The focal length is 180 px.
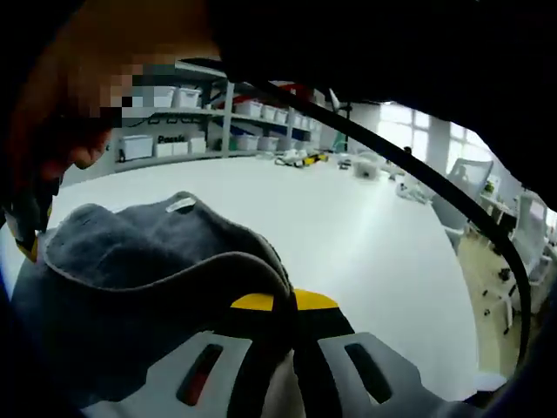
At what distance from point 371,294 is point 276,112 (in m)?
3.324

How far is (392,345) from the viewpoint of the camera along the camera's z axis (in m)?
0.094

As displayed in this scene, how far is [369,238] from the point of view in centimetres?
26.5

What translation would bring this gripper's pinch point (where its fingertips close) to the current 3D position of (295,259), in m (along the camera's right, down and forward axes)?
(0.018, 0.007, 0.080)

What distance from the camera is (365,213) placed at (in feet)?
1.217

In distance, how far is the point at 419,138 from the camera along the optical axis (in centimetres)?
383.8

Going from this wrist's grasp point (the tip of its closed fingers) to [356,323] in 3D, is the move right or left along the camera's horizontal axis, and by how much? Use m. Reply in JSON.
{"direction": "right", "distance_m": 0.063}

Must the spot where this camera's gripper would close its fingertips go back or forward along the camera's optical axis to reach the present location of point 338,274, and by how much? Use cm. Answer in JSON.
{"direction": "forward", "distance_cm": 5.8}

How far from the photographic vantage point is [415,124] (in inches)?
149.45

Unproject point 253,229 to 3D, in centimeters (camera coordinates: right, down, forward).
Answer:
(-4.1, 3.0, 26.5)

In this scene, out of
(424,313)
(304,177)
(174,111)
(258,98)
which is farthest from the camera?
(258,98)

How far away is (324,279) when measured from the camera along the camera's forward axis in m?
0.175

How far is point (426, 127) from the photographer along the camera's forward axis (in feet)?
11.872

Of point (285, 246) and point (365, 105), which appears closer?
point (285, 246)

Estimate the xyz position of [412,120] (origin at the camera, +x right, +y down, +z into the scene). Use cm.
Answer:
(371.5, -250.1, 381.4)

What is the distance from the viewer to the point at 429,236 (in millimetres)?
278

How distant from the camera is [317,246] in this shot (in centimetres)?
23.4

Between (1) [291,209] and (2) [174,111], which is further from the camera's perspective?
(2) [174,111]

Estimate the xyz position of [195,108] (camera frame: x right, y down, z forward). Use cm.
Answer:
(-102.9, -119.8, 179.6)

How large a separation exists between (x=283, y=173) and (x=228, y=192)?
0.353m

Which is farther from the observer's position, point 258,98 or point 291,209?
point 258,98

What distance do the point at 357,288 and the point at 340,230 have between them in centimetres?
13.4

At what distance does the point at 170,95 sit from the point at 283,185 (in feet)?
6.335

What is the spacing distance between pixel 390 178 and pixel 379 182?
265mm

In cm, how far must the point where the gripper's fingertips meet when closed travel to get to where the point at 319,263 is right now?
8.9

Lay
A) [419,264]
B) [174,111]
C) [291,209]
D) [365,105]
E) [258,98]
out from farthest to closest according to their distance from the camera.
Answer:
[365,105] → [258,98] → [174,111] → [291,209] → [419,264]

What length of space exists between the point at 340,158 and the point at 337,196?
0.980m
